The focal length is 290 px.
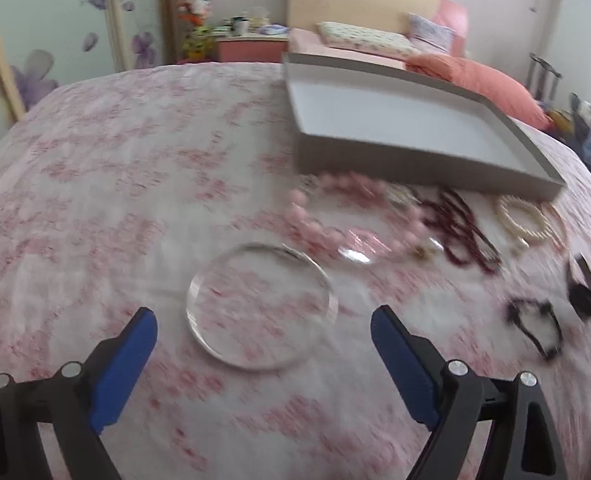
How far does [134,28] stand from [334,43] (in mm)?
1181

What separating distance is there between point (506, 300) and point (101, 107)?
1.434ft

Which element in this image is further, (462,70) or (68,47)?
(462,70)

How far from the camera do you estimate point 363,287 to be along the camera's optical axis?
0.496 ft

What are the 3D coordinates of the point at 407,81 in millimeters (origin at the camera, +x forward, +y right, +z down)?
(330, 161, -216)

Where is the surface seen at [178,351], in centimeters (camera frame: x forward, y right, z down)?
(11.7, -5.3, 5.2)

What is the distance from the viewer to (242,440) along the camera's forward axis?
0.10 meters

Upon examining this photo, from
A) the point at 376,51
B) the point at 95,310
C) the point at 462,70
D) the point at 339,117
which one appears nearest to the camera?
the point at 95,310

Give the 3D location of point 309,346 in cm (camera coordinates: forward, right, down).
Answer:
(12.8, 0.7, 5.0)

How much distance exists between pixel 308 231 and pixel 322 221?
17mm

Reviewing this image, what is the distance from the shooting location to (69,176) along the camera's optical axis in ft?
0.59

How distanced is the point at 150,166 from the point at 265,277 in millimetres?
129

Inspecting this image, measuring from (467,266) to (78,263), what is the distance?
0.819 feet

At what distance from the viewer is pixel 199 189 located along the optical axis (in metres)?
0.18

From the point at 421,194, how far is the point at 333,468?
0.19 meters

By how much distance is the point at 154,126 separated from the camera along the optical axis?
0.751 ft

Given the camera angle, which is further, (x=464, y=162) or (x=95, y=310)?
(x=464, y=162)

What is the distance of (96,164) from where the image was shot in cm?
19.0

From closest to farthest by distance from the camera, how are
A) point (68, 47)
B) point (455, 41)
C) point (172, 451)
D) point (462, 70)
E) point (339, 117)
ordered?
point (172, 451)
point (339, 117)
point (68, 47)
point (462, 70)
point (455, 41)

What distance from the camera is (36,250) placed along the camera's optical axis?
0.13 m

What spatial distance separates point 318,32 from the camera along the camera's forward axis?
1.61 metres

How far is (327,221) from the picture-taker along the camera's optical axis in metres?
0.18

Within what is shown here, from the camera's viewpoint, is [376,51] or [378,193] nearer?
[378,193]
